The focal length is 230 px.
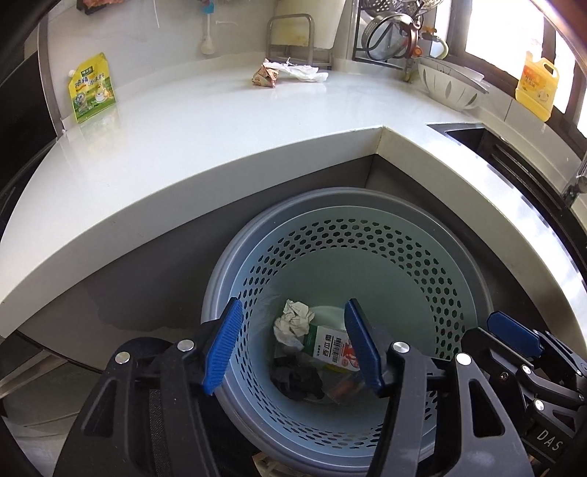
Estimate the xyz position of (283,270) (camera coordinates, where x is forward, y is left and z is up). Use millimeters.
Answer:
(277, 13, -31)

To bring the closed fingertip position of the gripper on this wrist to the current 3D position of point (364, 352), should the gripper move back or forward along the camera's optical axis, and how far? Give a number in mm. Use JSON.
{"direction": "back", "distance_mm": 50}

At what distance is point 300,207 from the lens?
0.713 ft

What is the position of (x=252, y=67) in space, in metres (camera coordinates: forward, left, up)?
(0.468, 0.112, 0.490)

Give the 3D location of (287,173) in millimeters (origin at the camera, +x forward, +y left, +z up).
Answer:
(182, 5, 60)

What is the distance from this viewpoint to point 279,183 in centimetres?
18.4

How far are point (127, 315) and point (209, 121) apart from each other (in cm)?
20.9

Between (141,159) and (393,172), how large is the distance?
0.266 m

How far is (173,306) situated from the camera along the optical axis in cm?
20.5

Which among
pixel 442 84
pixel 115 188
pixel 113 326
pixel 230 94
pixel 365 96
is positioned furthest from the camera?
pixel 442 84

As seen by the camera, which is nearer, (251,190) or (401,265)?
(251,190)

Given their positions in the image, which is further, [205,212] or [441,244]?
[441,244]

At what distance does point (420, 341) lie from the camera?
0.798ft

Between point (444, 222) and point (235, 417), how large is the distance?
0.861 ft

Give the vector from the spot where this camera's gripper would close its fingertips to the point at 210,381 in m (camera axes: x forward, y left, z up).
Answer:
(-0.066, 0.029, -0.013)

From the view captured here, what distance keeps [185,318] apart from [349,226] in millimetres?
221

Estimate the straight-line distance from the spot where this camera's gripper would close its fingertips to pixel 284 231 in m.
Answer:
0.110

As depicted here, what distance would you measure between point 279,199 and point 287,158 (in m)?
0.047

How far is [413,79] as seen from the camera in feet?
1.771

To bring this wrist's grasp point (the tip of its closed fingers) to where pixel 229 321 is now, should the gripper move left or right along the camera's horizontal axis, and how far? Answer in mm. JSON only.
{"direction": "left", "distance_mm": 29}

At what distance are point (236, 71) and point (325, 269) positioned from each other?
0.519m

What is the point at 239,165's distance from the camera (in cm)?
14.8

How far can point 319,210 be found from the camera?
0.766ft

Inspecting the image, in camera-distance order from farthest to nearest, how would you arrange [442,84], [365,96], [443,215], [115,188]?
1. [442,84]
2. [365,96]
3. [443,215]
4. [115,188]

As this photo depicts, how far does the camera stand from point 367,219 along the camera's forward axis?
24.8 cm

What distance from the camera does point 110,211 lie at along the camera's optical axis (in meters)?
0.110

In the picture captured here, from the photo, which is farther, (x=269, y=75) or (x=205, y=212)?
(x=269, y=75)
